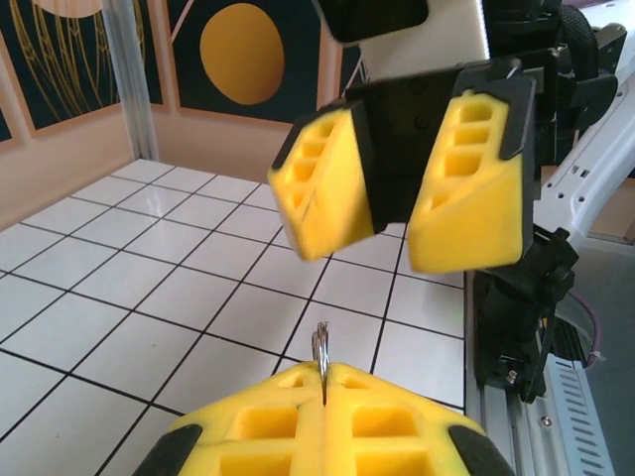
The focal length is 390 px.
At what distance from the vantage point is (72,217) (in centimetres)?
65.3

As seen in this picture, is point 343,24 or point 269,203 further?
point 269,203

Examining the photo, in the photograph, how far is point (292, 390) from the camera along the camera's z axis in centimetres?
7.7

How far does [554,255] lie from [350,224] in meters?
0.317

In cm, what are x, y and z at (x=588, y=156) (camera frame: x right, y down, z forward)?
(27.4, -8.4, 39.0)

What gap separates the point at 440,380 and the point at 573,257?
0.188m

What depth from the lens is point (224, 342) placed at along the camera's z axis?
1.486 ft

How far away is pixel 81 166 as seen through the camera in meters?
0.781

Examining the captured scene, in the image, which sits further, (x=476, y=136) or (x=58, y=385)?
(x=58, y=385)

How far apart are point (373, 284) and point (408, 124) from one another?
15.97 inches

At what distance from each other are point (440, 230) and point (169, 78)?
2.828 feet

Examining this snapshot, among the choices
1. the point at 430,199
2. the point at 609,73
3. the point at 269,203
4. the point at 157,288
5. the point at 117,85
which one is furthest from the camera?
the point at 117,85

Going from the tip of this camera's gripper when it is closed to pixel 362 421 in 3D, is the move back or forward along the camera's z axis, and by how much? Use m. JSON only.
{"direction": "back", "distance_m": 0.022}

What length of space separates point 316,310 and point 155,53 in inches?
25.56

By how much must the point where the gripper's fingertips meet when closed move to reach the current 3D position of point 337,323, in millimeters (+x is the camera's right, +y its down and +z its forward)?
(26, 70, 395)

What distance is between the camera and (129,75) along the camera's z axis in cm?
81.8

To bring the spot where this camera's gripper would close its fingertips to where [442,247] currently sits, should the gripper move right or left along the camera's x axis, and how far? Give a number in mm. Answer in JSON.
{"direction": "right", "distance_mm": 33}

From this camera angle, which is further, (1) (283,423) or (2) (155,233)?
(2) (155,233)

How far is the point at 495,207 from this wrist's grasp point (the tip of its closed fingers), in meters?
0.066

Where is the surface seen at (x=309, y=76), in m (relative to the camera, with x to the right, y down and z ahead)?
(-0.012, -0.306, 0.734)

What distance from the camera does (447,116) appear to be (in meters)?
0.128

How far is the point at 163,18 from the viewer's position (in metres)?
0.757

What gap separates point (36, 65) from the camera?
0.649m

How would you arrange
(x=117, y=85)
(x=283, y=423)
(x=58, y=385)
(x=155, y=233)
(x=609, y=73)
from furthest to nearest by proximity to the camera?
(x=117, y=85) → (x=155, y=233) → (x=58, y=385) → (x=609, y=73) → (x=283, y=423)

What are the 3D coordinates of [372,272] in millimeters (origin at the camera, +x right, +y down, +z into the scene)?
(84, 47, 579)

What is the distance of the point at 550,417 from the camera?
39.4cm

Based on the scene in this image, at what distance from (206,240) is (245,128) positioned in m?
0.312
